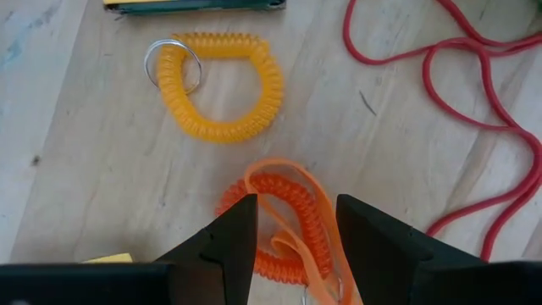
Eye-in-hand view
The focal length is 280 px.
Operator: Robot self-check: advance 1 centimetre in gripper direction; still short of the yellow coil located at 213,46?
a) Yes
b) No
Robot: a
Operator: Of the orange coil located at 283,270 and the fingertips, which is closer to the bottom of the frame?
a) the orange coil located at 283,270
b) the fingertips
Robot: a
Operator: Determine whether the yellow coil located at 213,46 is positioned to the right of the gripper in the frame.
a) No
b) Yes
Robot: a
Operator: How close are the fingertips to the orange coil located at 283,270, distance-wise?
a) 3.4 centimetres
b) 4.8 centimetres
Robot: a
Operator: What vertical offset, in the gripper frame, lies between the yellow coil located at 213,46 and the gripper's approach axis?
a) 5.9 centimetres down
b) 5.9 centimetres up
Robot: b
